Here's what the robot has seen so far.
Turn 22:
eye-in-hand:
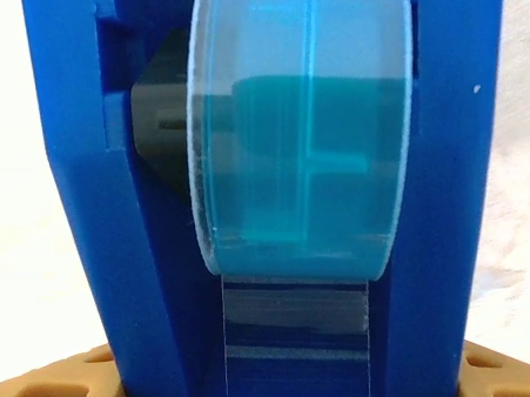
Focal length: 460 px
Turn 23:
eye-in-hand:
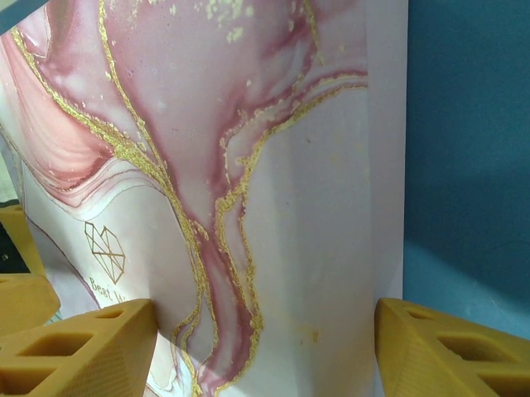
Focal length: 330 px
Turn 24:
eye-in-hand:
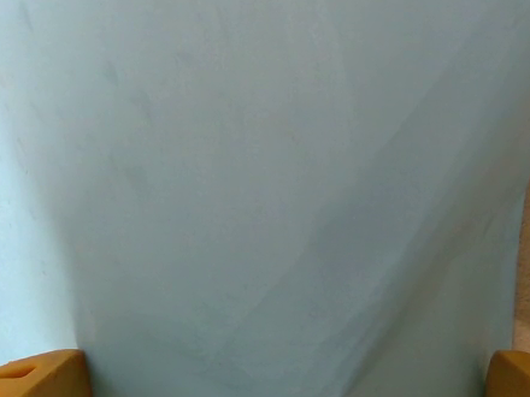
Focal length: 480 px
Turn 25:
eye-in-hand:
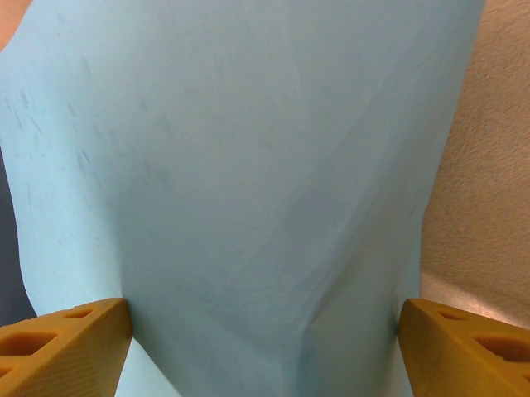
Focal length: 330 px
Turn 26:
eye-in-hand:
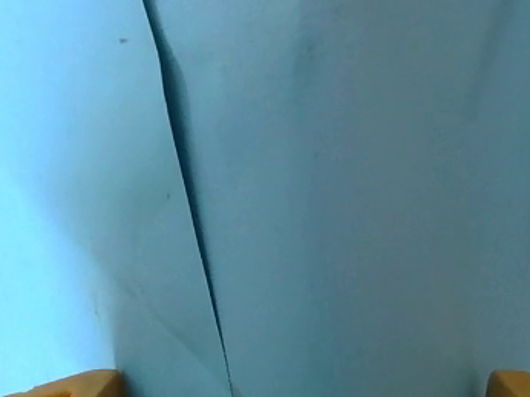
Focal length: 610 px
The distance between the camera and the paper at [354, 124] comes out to 0.078 m.
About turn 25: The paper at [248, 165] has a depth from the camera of 0.085 m.
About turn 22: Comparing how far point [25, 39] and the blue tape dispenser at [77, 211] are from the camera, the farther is point [25, 39].
